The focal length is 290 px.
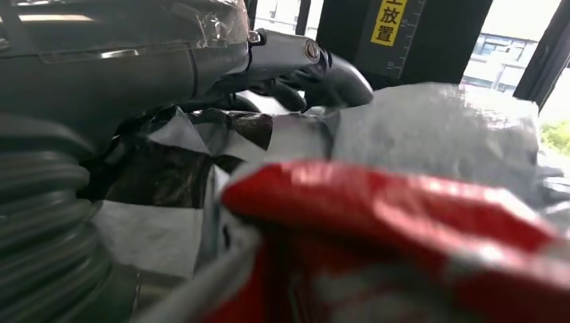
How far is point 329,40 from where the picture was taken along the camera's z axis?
28.2 cm

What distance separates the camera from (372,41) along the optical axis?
0.264m

